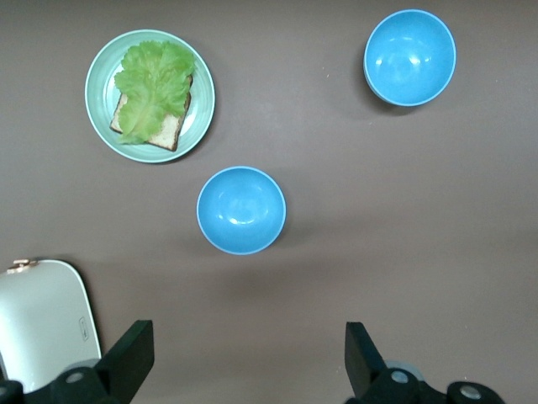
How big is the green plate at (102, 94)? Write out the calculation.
Physical size ≈ 19.8 cm
Opposite edges: (102, 48), (197, 143)
Apparent size = √((197 - 102)² + (143 - 48)²) = 134 px
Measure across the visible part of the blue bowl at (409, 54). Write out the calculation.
Physical size ≈ 13.1 cm
Opposite edges: (364, 58), (456, 58)
Apparent size = 456 - 364 = 92 px
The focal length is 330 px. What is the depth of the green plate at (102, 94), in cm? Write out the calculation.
Depth = focal length · physical size / apparent size = 330 · 19.8 / 134 = 48.8 cm
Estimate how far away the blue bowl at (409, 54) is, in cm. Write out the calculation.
Depth = focal length · physical size / apparent size = 330 · 13.1 / 92 = 47.0 cm
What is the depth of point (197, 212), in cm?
49.4
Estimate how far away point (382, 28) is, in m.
0.477
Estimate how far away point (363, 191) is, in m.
0.542
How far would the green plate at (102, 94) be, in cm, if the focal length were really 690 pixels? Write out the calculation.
Depth = focal length · physical size / apparent size = 690 · 19.8 / 134 = 102.0 cm
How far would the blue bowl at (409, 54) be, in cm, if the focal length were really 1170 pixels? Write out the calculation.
Depth = focal length · physical size / apparent size = 1170 · 13.1 / 92 = 166.6 cm
